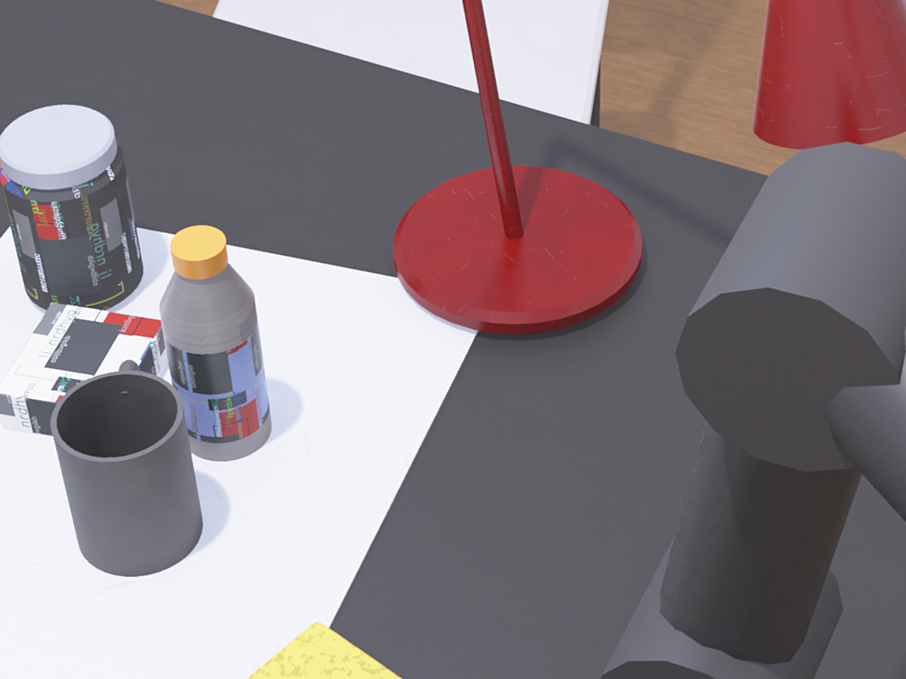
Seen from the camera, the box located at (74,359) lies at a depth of four feet.
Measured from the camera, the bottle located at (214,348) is four feet away.
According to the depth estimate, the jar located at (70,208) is four feet from the camera.
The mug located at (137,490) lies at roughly four feet from the camera.
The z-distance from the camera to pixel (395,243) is four feet.
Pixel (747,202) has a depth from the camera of four feet.
